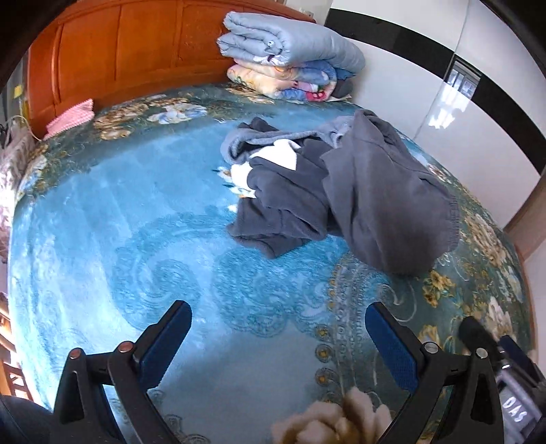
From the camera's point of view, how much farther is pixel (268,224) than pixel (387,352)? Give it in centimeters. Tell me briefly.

Roughly 15.6 centimetres farther from the camera.

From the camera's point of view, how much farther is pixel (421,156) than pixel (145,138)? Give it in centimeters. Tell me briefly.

Roughly 42.8 centimetres farther from the camera.

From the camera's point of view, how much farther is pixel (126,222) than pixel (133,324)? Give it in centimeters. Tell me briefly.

Roughly 8.1 centimetres farther from the camera.

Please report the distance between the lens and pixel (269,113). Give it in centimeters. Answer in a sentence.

Its depth is about 63.7 centimetres.

